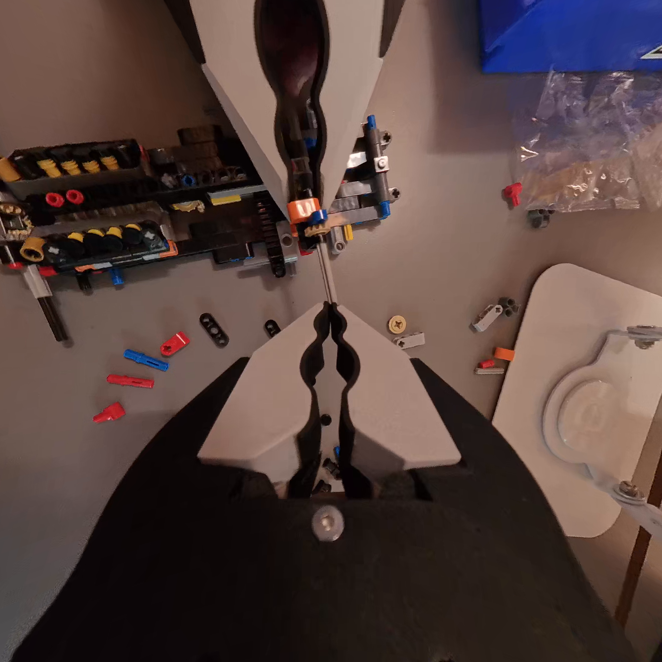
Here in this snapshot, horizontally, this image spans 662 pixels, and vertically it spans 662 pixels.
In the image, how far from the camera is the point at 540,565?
48mm

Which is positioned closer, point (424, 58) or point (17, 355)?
point (17, 355)

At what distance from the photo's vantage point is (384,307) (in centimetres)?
19.5

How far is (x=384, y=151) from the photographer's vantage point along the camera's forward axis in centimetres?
18.2

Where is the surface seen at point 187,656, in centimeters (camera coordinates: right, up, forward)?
(-1.9, -4.3, 3.6)

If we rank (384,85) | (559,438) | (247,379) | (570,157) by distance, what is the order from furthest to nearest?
(559,438) > (570,157) > (384,85) > (247,379)

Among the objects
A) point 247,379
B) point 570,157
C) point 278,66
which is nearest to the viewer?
point 247,379

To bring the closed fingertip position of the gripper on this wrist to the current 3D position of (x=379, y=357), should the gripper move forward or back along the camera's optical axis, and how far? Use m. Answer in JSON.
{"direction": "back", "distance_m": 0.057}

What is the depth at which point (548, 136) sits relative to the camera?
0.199 m

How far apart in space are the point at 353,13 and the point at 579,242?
232mm

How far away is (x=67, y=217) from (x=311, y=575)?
173 mm

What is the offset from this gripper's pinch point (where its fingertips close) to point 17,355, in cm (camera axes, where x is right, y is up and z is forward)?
(-17.4, -2.9, 0.2)

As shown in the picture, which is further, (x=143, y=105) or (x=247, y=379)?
(x=143, y=105)

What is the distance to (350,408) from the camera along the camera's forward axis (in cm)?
7.7

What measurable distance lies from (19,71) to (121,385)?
0.168 metres

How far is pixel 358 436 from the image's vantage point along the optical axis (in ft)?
0.229

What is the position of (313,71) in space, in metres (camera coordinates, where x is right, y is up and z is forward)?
(-0.009, 0.132, 0.142)

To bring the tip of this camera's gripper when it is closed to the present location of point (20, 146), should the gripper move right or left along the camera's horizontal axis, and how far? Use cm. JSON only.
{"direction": "left", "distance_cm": 16.1}

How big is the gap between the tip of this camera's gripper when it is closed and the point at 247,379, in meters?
0.078

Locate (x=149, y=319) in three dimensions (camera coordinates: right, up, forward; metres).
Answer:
(-0.108, 0.007, 0.166)

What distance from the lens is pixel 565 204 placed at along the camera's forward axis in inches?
8.00

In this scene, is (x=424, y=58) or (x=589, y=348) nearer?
(x=424, y=58)

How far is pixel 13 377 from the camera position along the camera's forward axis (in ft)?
0.508

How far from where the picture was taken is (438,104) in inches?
7.27

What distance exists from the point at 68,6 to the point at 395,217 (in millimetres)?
202

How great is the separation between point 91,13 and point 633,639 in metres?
0.683
